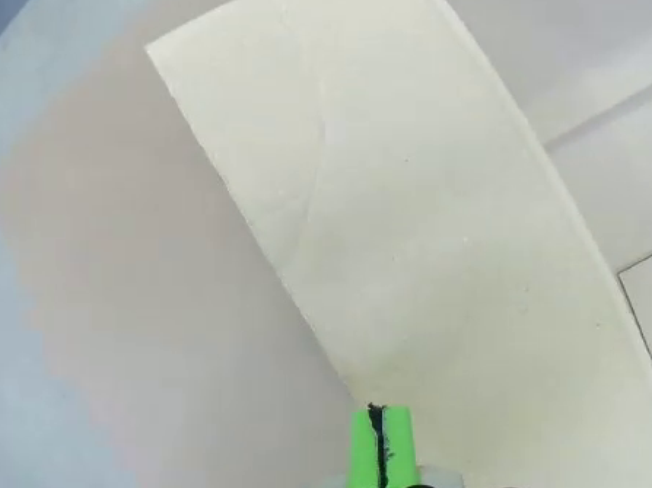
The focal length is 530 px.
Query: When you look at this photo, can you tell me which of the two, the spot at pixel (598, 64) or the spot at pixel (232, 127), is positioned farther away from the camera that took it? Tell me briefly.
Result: The spot at pixel (598, 64) is further.
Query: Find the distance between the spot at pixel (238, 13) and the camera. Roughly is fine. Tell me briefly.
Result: The spot at pixel (238, 13) sits about 0.20 m away.
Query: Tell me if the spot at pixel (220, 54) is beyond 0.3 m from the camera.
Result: no
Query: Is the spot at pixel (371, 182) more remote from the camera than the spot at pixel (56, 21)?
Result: no
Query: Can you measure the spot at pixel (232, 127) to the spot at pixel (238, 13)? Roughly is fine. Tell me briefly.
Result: I get 0.05 m.
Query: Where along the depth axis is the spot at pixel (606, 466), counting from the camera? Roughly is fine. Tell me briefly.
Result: Somewhere near 0.21 m.
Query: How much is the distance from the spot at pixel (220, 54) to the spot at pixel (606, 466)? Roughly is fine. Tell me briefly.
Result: Somewhere around 0.25 m.
